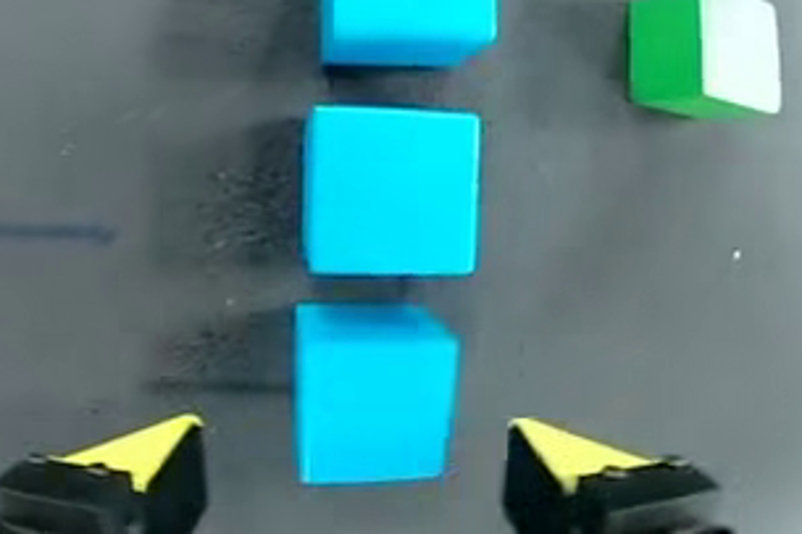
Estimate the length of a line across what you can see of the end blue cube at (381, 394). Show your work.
Physical span: about 3.2 cm
Opposite edges: (293, 394), (456, 394)
Span in the image = 456 - 293 = 163 px
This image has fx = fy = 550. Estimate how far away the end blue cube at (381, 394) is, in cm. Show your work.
Depth = focal length * physical span / span in the image = 550 * 3.2 / 163 = 10.8 cm
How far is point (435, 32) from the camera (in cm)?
9.5
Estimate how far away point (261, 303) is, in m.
0.126
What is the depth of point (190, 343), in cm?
12.5
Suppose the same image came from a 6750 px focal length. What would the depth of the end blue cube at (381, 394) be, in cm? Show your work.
Depth = focal length * physical span / span in the image = 6750 * 3.2 / 163 = 132.5 cm
